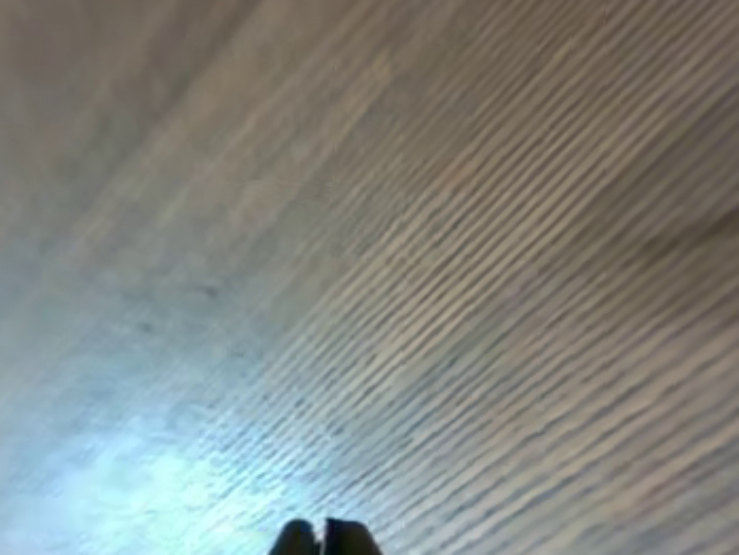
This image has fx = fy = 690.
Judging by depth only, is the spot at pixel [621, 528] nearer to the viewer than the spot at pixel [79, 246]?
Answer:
Yep.
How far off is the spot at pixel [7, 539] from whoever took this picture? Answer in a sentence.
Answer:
From the look of it, the spot at pixel [7, 539] is 8.2 inches from the camera.
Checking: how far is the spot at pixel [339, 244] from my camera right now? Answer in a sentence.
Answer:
The spot at pixel [339, 244] appears at a camera distance of 6.3 inches.
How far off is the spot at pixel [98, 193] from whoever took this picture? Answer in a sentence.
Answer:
The scene depth at the spot at pixel [98, 193] is 7.2 inches.
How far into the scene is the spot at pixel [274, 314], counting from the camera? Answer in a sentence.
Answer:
The estimated depth of the spot at pixel [274, 314] from the camera is 6.6 inches.
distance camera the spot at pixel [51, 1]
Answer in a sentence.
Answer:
The scene depth at the spot at pixel [51, 1] is 7.1 inches.
